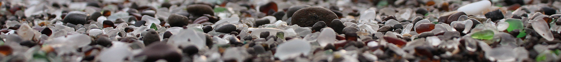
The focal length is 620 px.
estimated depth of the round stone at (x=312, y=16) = 494 millimeters
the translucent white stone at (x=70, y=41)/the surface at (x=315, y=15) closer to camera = the translucent white stone at (x=70, y=41)
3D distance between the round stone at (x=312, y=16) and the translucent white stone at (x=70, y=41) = 206 millimeters
